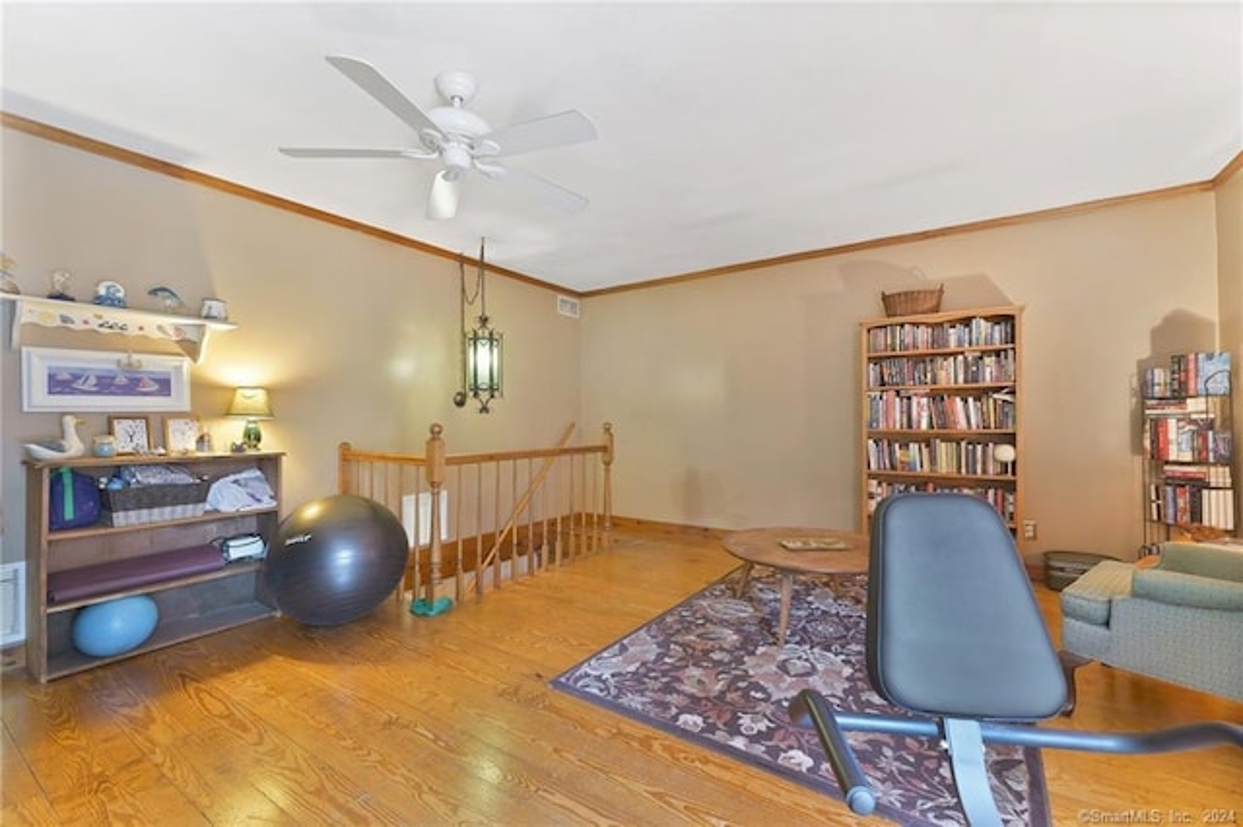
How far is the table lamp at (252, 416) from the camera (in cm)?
319.3
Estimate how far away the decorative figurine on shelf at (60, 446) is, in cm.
257.6
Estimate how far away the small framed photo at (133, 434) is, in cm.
279.9
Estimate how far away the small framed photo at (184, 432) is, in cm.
296.5
